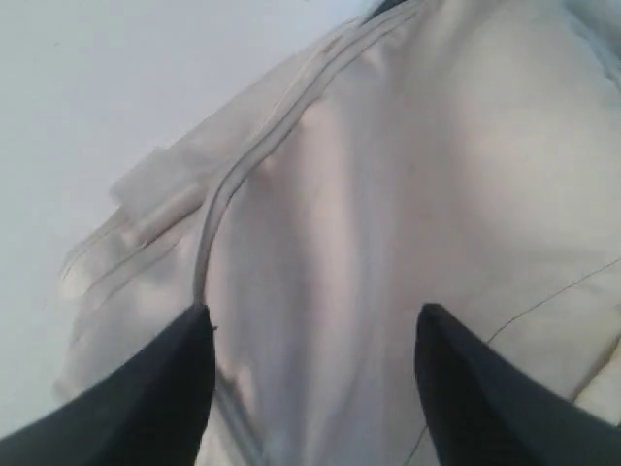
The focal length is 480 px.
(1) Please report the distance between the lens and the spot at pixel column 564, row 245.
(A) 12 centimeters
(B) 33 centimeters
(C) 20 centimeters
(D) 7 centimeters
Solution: B
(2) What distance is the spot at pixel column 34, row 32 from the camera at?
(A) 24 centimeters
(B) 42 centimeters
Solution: B
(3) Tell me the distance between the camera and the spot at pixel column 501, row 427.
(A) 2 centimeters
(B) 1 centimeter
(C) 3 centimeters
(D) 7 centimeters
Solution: D
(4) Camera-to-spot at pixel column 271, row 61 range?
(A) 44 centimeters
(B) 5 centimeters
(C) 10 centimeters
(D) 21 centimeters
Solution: A
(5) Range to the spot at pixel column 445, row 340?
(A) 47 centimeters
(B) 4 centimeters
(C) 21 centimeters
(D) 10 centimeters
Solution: D
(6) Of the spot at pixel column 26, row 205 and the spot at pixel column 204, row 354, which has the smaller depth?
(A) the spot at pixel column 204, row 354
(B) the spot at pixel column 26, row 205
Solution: A
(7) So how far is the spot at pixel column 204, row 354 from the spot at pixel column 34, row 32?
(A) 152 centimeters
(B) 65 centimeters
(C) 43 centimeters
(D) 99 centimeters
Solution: C
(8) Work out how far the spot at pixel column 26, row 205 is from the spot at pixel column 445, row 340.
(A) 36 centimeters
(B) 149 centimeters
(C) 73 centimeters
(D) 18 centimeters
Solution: A
